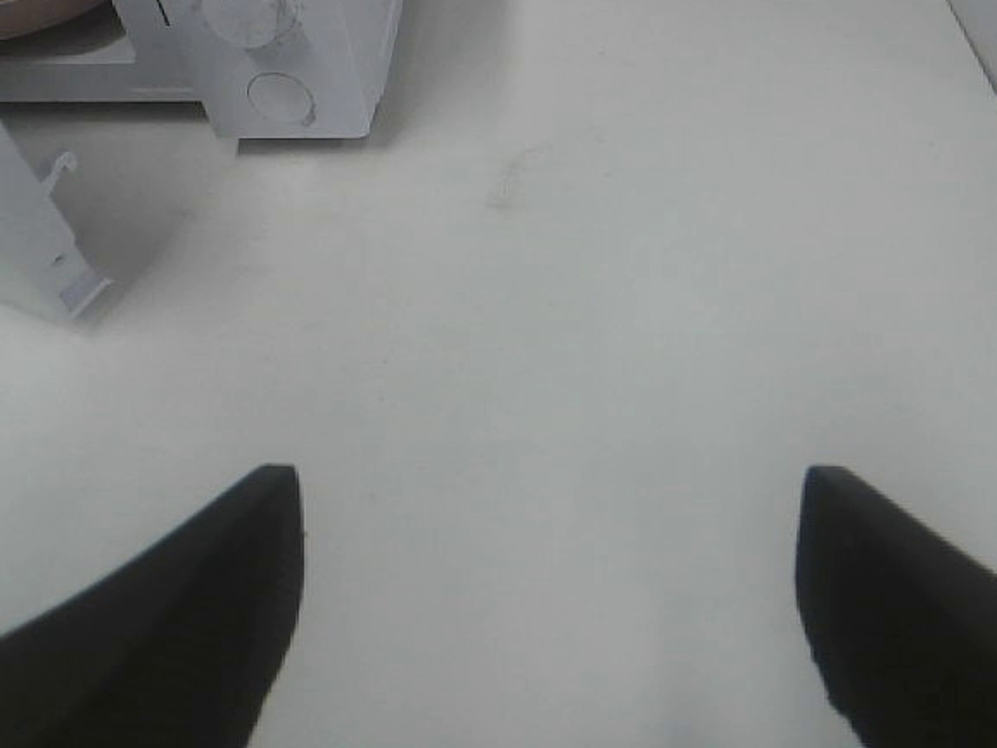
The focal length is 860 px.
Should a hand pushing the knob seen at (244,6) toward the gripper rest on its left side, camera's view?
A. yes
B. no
A. yes
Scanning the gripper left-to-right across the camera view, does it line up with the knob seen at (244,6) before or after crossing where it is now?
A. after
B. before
B. before
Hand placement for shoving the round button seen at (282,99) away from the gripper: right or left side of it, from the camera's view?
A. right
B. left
A. right
